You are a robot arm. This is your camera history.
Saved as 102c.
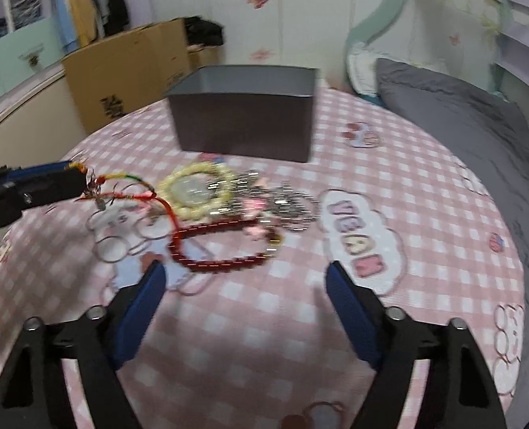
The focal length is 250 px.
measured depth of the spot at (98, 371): 0.044 m.
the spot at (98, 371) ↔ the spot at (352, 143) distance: 0.275 m.
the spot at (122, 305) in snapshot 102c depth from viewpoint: 0.074 m.
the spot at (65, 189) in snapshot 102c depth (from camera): 0.103 m.
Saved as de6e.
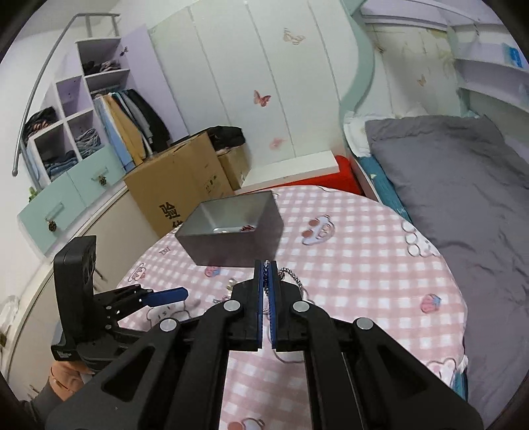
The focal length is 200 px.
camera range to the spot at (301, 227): 0.318 m.
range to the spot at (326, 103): 1.177 m.
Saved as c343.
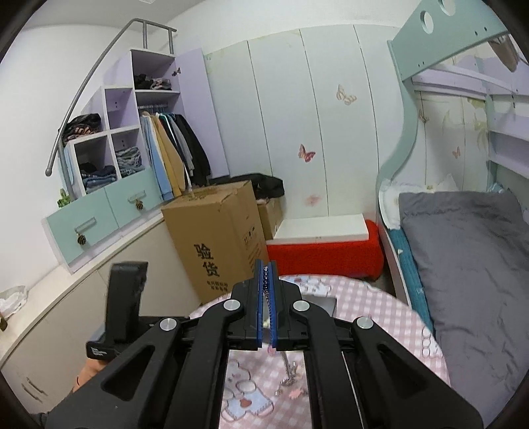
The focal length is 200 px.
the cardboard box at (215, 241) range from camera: 0.989 m.
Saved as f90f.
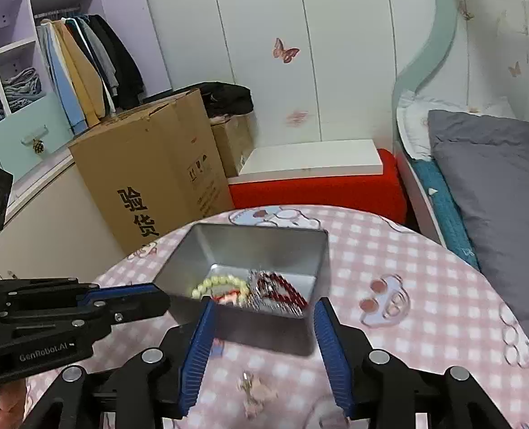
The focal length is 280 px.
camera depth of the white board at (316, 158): 1.232 m.
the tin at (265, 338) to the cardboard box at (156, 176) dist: 0.735 m.
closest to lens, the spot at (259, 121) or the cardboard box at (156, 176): The cardboard box at (156, 176).
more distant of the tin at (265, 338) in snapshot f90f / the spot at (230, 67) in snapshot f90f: The spot at (230, 67) in snapshot f90f.
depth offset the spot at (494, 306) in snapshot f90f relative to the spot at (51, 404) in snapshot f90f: 0.152 m.
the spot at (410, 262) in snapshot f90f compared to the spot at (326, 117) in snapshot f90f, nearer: The spot at (410, 262) in snapshot f90f.
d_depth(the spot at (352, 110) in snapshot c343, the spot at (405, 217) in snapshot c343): 0.170 m.
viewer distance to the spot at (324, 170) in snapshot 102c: 0.219 m.
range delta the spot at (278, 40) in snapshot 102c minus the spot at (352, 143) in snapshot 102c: 0.865 m.
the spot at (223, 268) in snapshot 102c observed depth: 0.154 m.
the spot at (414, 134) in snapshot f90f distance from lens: 1.042 m.
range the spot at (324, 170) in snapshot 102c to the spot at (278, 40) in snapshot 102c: 1.284 m.
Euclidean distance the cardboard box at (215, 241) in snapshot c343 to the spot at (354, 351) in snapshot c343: 0.972 m.
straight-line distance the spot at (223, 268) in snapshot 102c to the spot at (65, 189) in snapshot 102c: 0.108 m.
